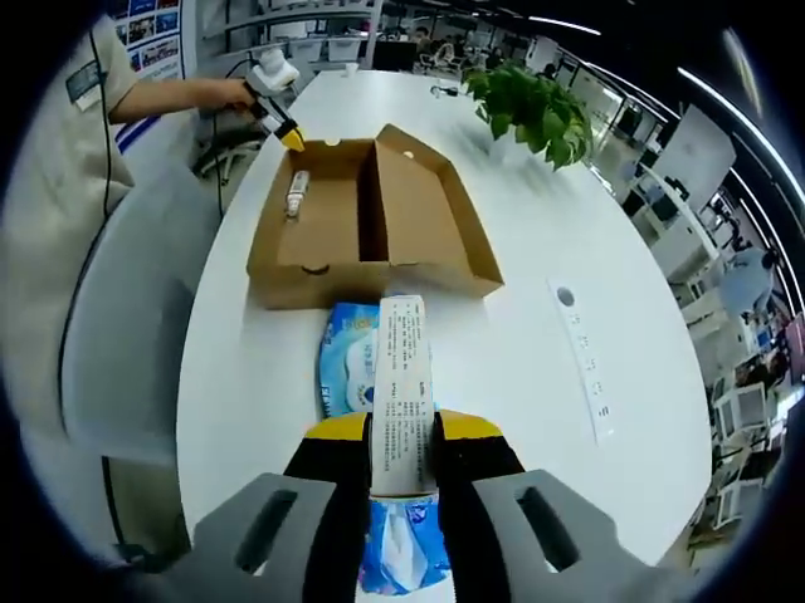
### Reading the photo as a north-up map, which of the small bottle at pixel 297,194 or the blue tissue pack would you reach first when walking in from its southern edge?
the blue tissue pack

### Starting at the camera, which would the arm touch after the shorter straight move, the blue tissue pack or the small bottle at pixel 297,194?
the blue tissue pack

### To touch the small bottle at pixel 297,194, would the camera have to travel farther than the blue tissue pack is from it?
yes

